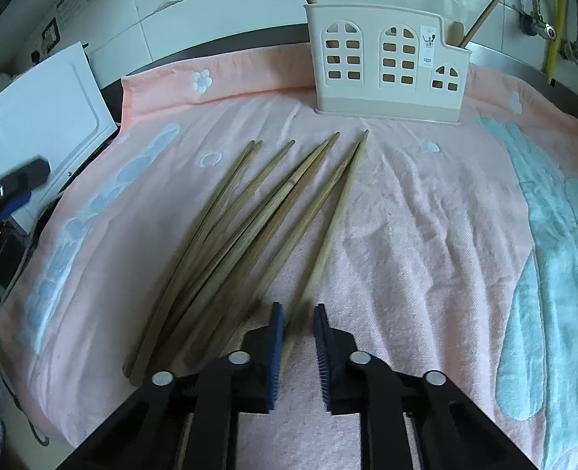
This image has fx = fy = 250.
> is the white utensil holder near (385, 61) further away than 0.09 m from cam
(yes/no)
yes
> between the point at (165, 60) and the pink towel near (438, 236) which is further from camera
Tell me briefly.
My answer is the point at (165, 60).
> Find the depth of the chopsticks near (255, 232). Tell me briefly.
Around 0.168 m.
> Between the point at (197, 328) and the point at (301, 106), how much farther out is the latter? Tell me briefly.
Estimated 0.175 m.
